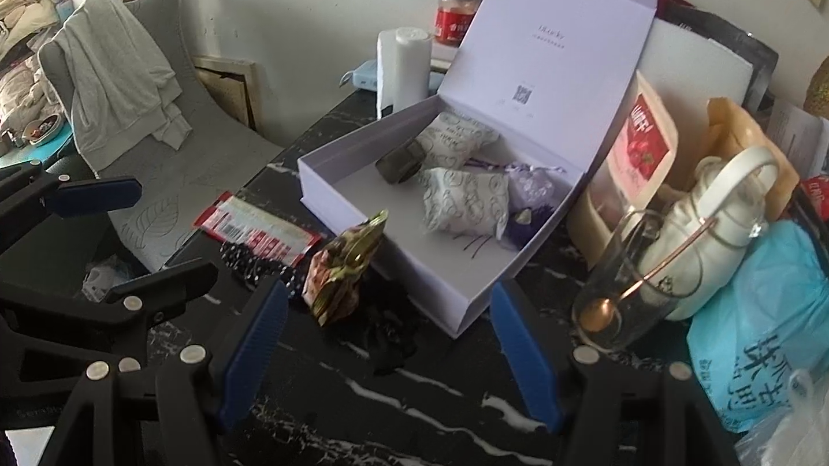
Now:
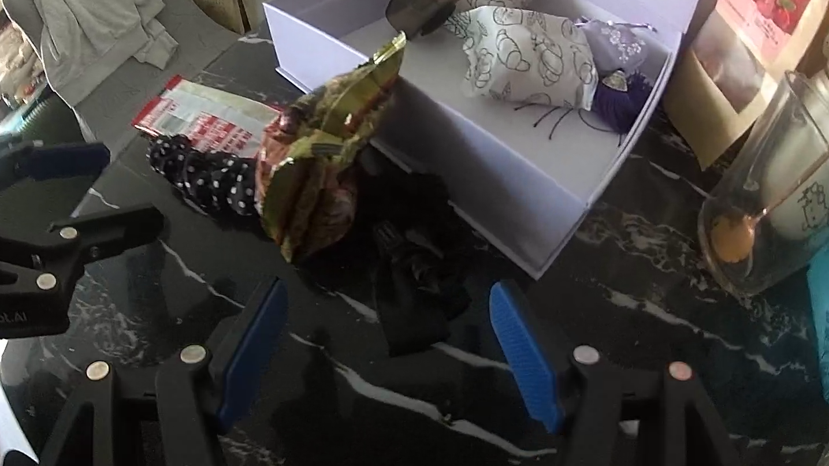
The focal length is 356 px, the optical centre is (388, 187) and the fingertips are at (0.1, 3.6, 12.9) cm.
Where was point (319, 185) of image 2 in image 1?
[344, 289]
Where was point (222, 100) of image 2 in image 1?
[267, 220]
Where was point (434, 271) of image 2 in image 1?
[397, 332]
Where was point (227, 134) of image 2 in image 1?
[274, 245]
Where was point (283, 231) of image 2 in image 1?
[324, 309]
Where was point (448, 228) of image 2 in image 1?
[406, 310]
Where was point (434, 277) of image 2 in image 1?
[397, 335]
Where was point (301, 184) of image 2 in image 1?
[336, 289]
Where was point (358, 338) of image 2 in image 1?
[357, 365]
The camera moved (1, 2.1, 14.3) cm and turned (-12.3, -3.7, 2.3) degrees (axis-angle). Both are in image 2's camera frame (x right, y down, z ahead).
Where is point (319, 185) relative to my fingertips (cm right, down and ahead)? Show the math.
Match in image 1: (344, 289)
Lens distortion: small
Without the rotation = (344, 289) rotated by (12.3, 3.7, -2.3) degrees = (371, 211)
Disparity in x = 371 − 319 = 52 px
Pixels from centre = 371 − 388 = -17 px
Depth = (focal length × move right − pixels from centre × move ahead) ÷ disparity = (356 × 1 − (-17) × 14.3) ÷ 52 = (356 − (-243.1)) ÷ 52 = 599.1 ÷ 52 = 11.5 cm
Right of the camera = (x − centre x) × depth ÷ focal length = (319 − 388) × 11.5 ÷ 356 = -2.2 cm
Down from the camera = (y − centre y) × depth ÷ focal length = (185 − 187) × 11.5 ÷ 356 = -0.1 cm
From the fingertips = (right, down, depth) − fingertips = (-2.2, -0.1, 11.5) − (0.1, 3.6, 12.9) = (-2.3, -3.7, -1.4) cm
Would the fingertips close on that exact spot? no
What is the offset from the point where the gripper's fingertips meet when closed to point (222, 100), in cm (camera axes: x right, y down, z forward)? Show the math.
Match in image 1: (267, 220)
Lens distortion: too large to triangulate
Depth ≈ 22.1 cm
Right of the camera ≈ -11.4 cm
Down from the camera ≈ -6.0 cm
From the fingertips = (right, down, depth) − fingertips = (-11.4, -6.0, 22.1) − (0.1, 3.6, 12.9) = (-11.5, -9.6, 9.2) cm
Would the fingertips close on that exact spot? no
